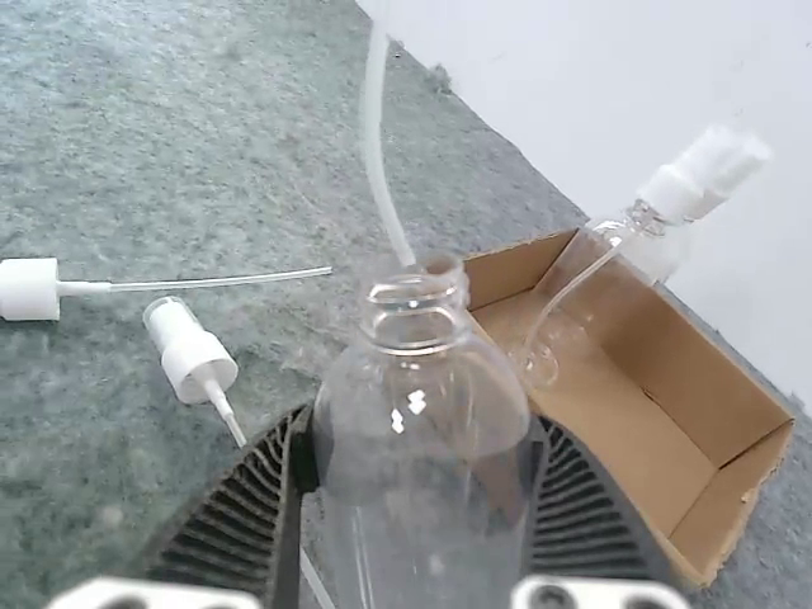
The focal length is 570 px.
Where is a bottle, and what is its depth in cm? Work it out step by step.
Pixel: (421, 419)
Edges: (315, 434), (528, 429)
Span in pixels = sqrt((528 - 315)^2 + (434 - 429)^2) = 213 px
True span ≈ 4.3 cm
Distance = focal length * true span / span in pixels = 570 * 4.3 / 213 = 11.5 cm
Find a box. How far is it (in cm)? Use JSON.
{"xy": [687, 430], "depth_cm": 32.3}
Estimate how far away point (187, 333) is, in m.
0.214
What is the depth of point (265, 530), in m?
0.090
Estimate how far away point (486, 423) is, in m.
0.110
